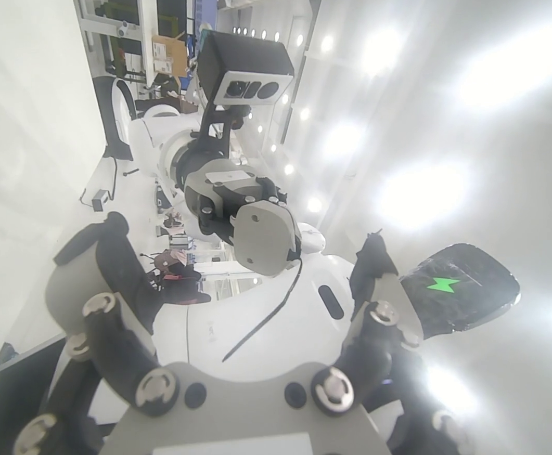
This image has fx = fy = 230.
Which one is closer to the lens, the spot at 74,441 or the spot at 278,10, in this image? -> The spot at 74,441, I think.
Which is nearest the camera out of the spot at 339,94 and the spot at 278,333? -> Pretty sure it's the spot at 278,333.
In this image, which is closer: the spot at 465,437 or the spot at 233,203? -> The spot at 465,437 is in front.
